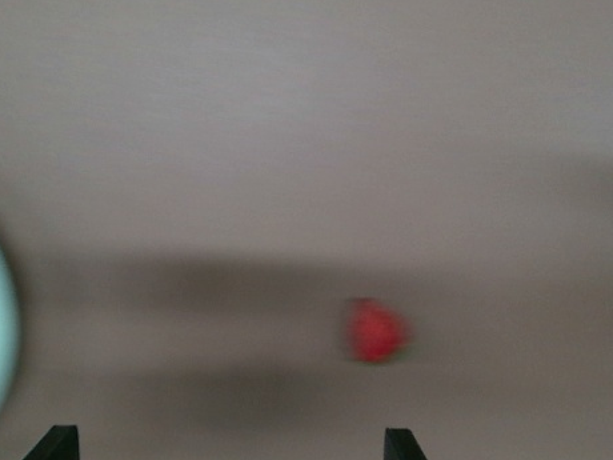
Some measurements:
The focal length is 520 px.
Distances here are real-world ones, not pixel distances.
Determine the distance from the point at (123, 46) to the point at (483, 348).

26.7 centimetres.

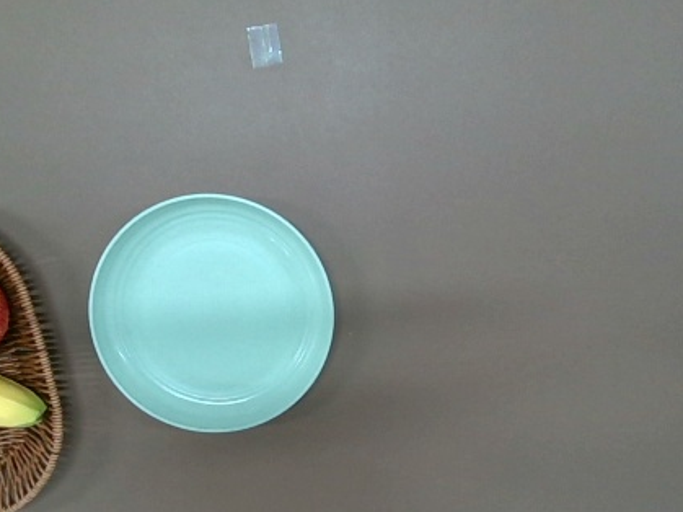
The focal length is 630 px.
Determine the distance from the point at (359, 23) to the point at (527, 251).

22.7 centimetres.

